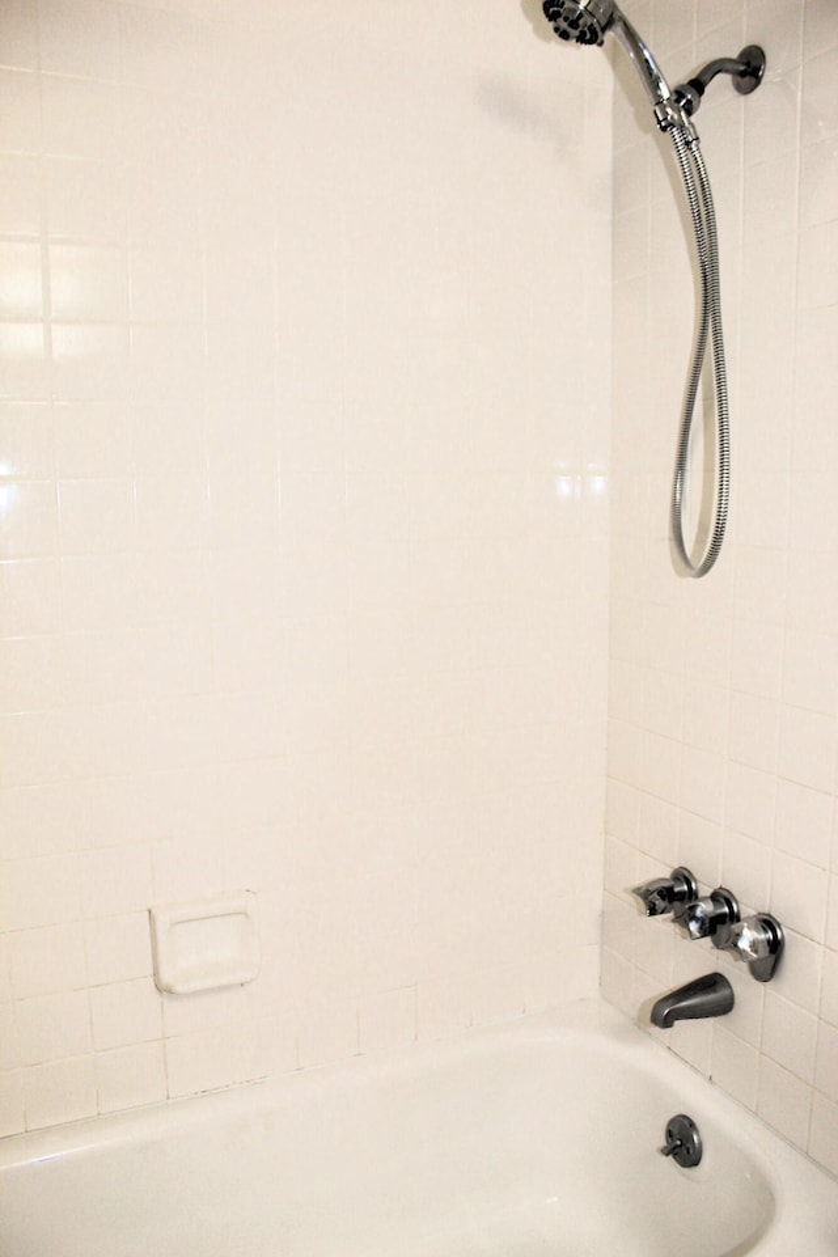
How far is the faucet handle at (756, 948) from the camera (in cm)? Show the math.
Edges: (760, 913), (760, 983)
True span: about 10.5 cm
Apparent span = 983 - 913 = 70 px
Focal length: about 940 px
Depth = focal length * true span / apparent span = 940 * 10.5 / 70 = 141.0 cm
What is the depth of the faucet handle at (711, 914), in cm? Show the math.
Edges: (683, 932), (736, 899)
True span: about 9.8 cm
Apparent span = sqrt((736 - 683)^2 + (932 - 899)^2) = 62 px
Depth = focal length * true span / apparent span = 940 * 9.8 / 62 = 148.6 cm
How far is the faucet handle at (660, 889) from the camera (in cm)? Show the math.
Edges: (641, 908), (697, 882)
True span: about 10.2 cm
Apparent span = sqrt((697 - 641)^2 + (908 - 882)^2) = 62 px
Depth = focal length * true span / apparent span = 940 * 10.2 / 62 = 154.6 cm
